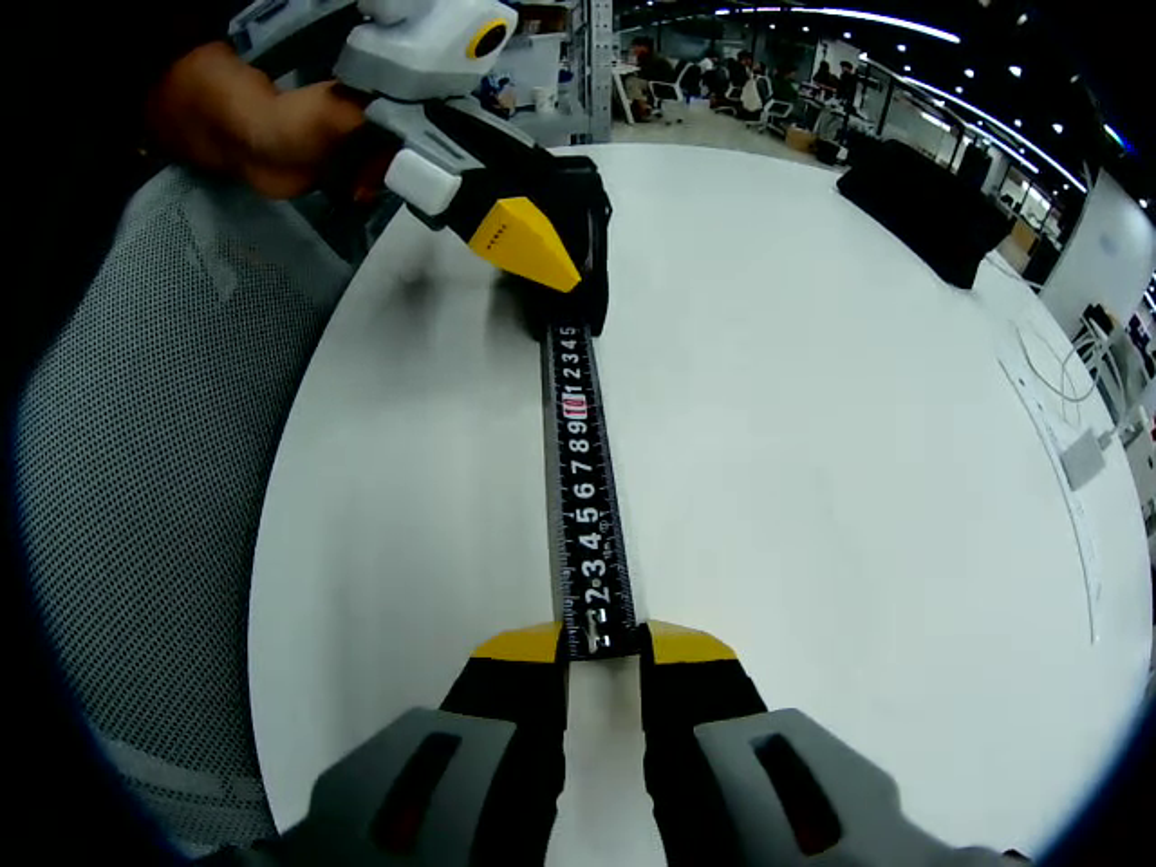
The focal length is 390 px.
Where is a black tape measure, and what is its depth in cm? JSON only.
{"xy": [591, 573], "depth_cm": 12.2}
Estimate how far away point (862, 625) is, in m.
0.116
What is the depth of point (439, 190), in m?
0.125
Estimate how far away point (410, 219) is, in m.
0.307
